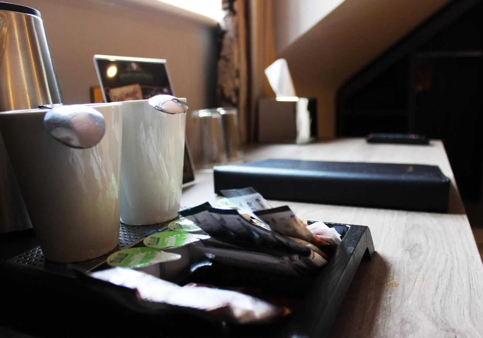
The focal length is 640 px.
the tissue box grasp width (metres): 0.12
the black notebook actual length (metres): 0.31
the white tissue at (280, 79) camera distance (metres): 1.31
